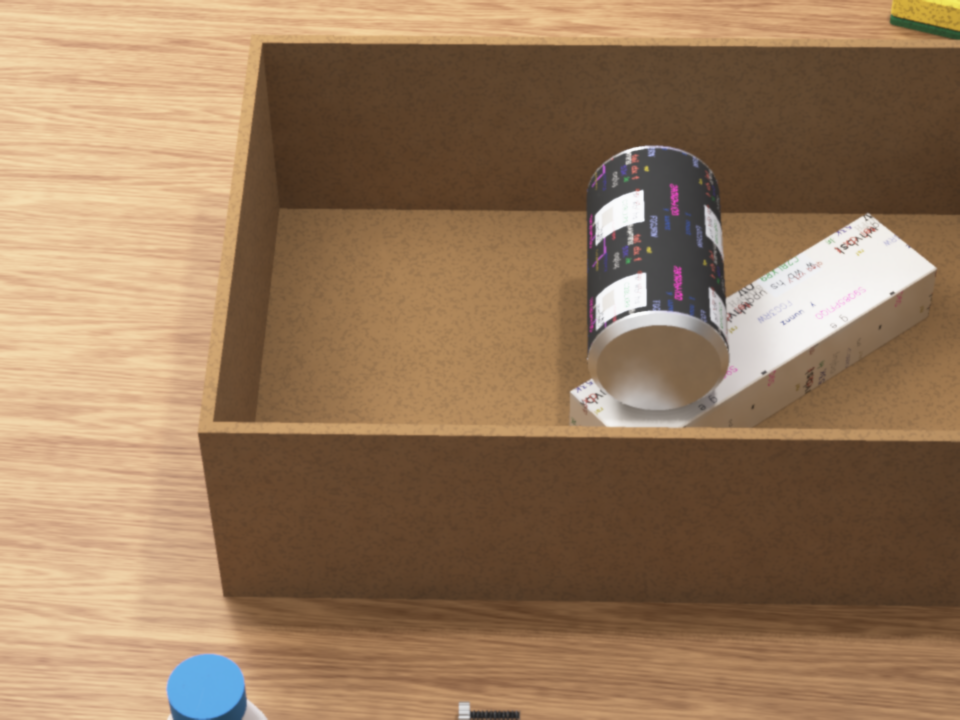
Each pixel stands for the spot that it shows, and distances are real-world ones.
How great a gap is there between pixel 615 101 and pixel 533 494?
25.7 cm

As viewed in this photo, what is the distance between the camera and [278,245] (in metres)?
1.272

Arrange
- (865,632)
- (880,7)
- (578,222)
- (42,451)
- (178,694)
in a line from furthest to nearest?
(880,7) → (578,222) → (42,451) → (865,632) → (178,694)

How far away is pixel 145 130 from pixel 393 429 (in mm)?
372

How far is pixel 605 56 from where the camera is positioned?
1204mm

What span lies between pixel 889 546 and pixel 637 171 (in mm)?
222

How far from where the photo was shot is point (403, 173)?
1.268 m

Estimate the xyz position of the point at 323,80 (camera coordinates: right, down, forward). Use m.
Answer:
(-0.079, -0.142, 1.220)

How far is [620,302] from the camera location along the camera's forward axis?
1.109m

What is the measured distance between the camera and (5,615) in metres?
1.119

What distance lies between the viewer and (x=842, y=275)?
1.202 meters

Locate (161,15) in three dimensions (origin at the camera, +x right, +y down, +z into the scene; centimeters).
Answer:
(-18.6, -20.1, 140.2)

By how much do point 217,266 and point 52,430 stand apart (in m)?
0.134

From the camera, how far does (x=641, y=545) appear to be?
3.564 feet

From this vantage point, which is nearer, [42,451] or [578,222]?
[42,451]

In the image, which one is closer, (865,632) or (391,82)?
(865,632)

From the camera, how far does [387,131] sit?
1.246 metres

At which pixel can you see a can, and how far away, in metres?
(655,279), 1.112 metres
